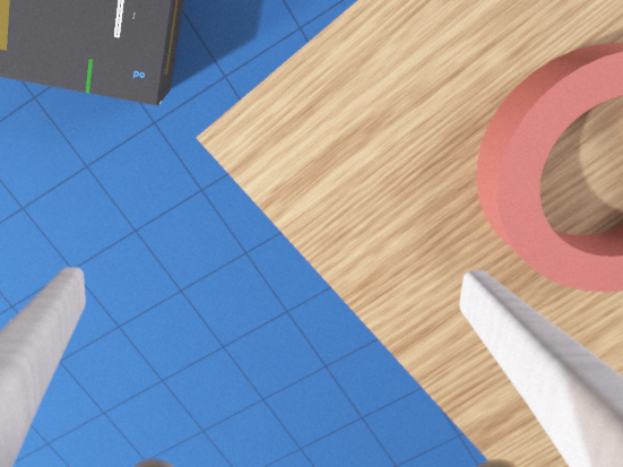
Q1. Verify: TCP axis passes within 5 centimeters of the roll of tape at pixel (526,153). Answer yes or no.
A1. no

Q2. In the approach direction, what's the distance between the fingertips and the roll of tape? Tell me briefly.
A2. Close to 12.7 centimeters.

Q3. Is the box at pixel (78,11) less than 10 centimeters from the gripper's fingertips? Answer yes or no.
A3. no

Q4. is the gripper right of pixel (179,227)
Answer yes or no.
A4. yes

